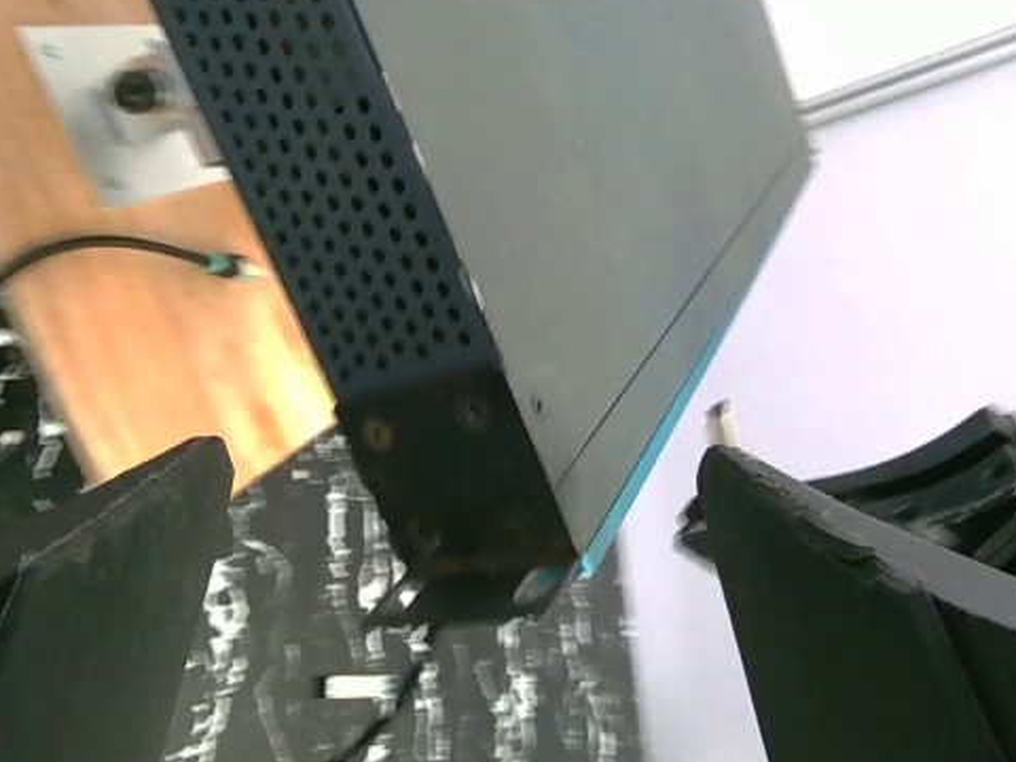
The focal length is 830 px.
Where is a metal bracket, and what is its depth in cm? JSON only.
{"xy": [147, 147], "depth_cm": 46.9}
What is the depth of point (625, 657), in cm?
88.4
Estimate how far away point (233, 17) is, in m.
0.15
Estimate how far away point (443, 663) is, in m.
0.62
